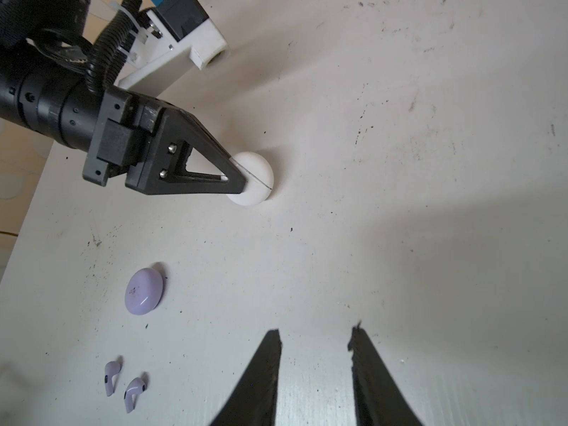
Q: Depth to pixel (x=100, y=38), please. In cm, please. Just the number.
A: 17.1
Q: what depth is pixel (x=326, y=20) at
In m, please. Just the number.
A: 0.288
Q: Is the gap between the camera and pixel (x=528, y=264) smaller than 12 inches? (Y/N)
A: Y
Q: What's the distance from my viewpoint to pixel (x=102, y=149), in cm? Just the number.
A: 17.8
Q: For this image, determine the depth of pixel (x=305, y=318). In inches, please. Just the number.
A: 8.0
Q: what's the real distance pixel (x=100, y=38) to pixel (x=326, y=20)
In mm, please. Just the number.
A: 239
